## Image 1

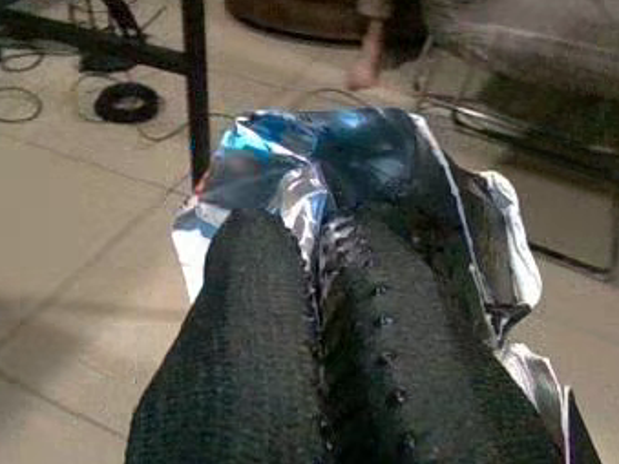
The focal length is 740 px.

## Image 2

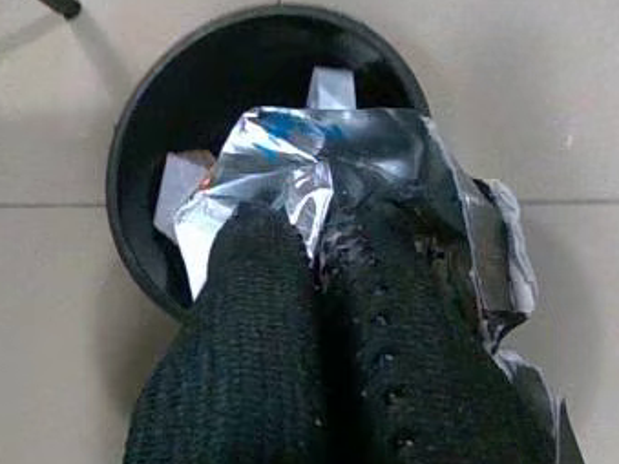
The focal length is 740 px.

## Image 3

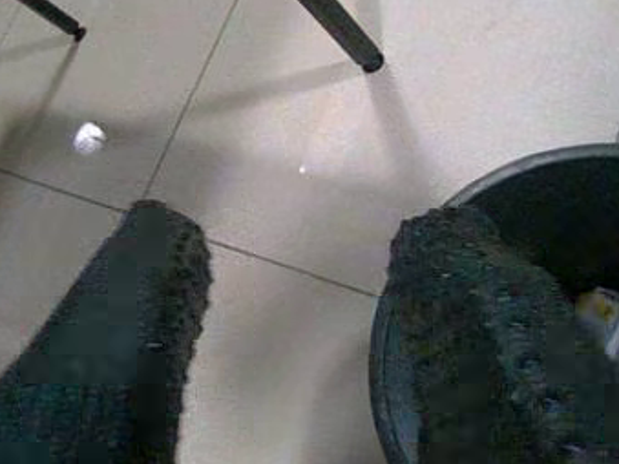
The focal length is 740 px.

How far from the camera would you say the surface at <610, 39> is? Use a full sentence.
The distance between the lens and the surface at <610, 39> is 72 centimetres.

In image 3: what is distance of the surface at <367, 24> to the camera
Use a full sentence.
The surface at <367, 24> is at a depth of 87 centimetres.

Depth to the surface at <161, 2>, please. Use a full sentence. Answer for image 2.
The distance between the lens and the surface at <161, 2> is 87 centimetres.

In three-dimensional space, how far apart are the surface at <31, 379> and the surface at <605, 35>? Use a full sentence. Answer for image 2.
The distance of the surface at <31, 379> from the surface at <605, 35> is about 70 centimetres.

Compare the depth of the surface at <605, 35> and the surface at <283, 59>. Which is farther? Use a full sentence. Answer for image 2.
Out of the surface at <605, 35> and the surface at <283, 59>, the one further from the camera is the surface at <605, 35>.

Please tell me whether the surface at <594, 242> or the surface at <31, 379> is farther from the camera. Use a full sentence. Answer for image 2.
As for the surface at <594, 242> and the surface at <31, 379>, the farther away is the surface at <31, 379>.

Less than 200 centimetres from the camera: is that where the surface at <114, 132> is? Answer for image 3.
yep

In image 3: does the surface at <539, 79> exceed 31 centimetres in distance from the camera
yep

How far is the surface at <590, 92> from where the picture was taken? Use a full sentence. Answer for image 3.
Looking through the camera, the surface at <590, 92> is about 71 centimetres away.

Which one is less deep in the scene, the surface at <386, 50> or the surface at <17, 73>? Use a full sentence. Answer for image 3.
For the surface at <386, 50> versus the surface at <17, 73>, closer to the camera is the surface at <386, 50>.

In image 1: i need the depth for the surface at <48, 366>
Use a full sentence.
The distance from the camera to the surface at <48, 366> is 114 centimetres.

